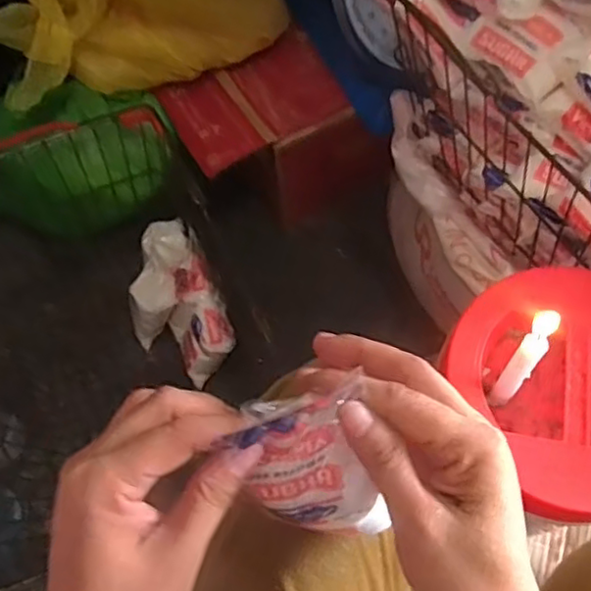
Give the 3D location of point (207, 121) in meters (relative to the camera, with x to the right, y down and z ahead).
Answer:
(-0.106, -0.209, 0.840)

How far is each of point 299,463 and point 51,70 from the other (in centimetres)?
65.0

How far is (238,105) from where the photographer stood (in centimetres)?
84.0

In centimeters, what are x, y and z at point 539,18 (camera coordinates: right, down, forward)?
(17.7, -19.5, 48.3)

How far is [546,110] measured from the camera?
0.499m

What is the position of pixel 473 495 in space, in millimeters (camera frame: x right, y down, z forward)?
(67, 75, 229)

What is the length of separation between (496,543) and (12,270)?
856 millimetres

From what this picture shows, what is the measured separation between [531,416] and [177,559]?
0.258 metres

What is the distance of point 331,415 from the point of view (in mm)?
249

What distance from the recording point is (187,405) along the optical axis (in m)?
0.259

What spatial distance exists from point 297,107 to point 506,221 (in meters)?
0.369

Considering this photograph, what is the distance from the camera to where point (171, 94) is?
0.870 metres

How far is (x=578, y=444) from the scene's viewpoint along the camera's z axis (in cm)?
36.6

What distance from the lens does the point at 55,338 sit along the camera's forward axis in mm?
884

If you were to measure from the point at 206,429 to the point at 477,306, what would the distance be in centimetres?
22.3

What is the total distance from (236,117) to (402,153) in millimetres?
261

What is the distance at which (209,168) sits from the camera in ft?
2.608

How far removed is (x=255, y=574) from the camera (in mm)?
370
